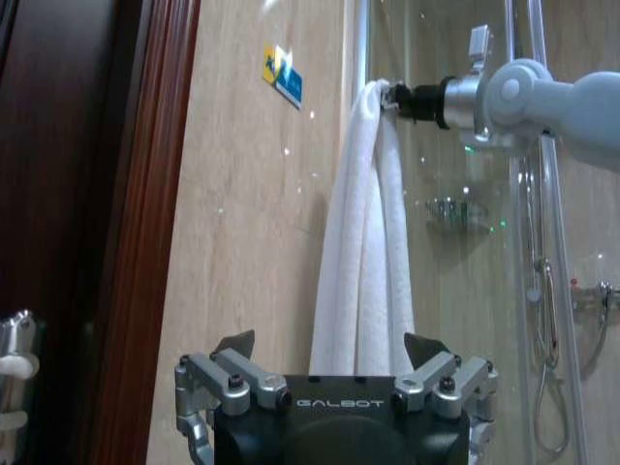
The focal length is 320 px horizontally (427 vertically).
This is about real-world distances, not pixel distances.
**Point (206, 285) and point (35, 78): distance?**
314 millimetres.

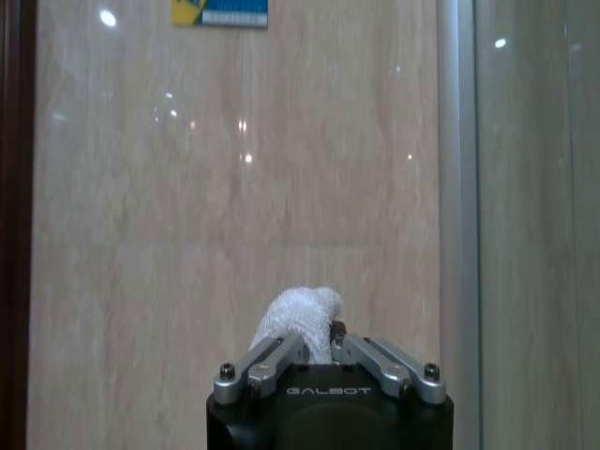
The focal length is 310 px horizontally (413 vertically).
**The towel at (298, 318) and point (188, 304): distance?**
245 millimetres.

